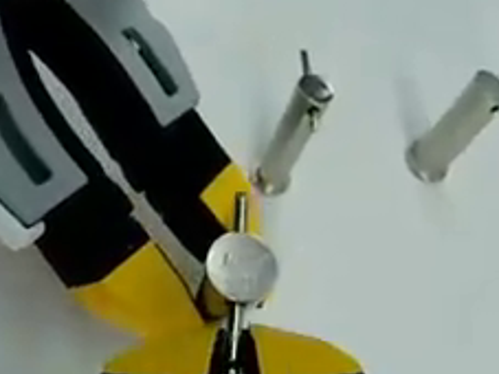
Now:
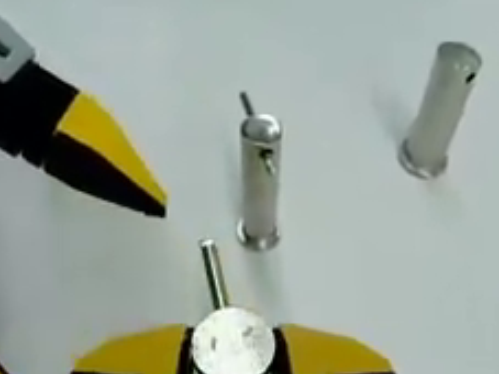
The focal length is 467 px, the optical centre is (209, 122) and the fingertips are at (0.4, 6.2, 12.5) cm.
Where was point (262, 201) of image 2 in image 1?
[285, 151]
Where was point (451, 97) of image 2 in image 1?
[472, 120]
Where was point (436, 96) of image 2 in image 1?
[460, 114]
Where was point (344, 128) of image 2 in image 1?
[368, 112]
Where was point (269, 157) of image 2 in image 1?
[314, 114]
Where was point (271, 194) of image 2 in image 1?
[296, 147]
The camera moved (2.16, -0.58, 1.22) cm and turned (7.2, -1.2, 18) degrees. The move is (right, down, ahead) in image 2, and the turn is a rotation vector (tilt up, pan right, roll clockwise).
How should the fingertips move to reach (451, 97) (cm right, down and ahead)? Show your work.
Same point in image 1: (472, 120)
Lens distortion: too large to triangulate
Depth by eye ≈ 17.3 cm
Right of the camera ≈ 9.9 cm
Down from the camera ≈ -1.0 cm
From the fingertips = (right, down, depth) - fingertips = (9.9, -1.0, 17.3) - (0.4, 6.2, 12.5) = (9.5, -7.2, 4.8) cm
Between the fingers? no
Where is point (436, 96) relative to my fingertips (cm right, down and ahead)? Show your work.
Same point in image 1: (460, 114)
Lens distortion: too large to triangulate
Depth by eye ≈ 17.9 cm
Right of the camera ≈ 9.5 cm
Down from the camera ≈ -1.1 cm
From the fingertips = (right, down, depth) - fingertips = (9.5, -1.1, 17.9) - (0.4, 6.2, 12.5) = (9.1, -7.3, 5.4) cm
Between the fingers? no
